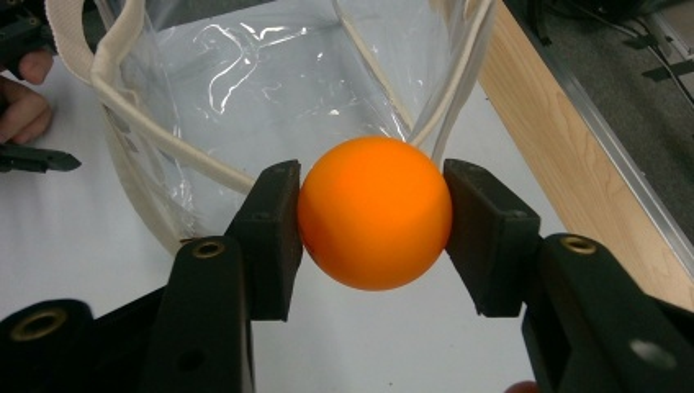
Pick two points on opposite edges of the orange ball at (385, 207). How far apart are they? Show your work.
True size ≈ 4.2 cm
Edges: (299, 222), (451, 196)
Apparent size = √((451 − 299)² + (222 − 196)²) = 154 px
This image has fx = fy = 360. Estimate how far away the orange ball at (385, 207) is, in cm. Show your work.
Depth = focal length × true size ÷ apparent size = 360 × 4.2 ÷ 154 = 9.8 cm
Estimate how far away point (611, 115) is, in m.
1.17
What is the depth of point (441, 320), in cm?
30.2
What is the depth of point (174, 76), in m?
0.37
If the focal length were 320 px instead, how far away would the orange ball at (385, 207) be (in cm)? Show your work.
Depth = focal length × true size ÷ apparent size = 320 × 4.2 ÷ 154 = 8.7 cm
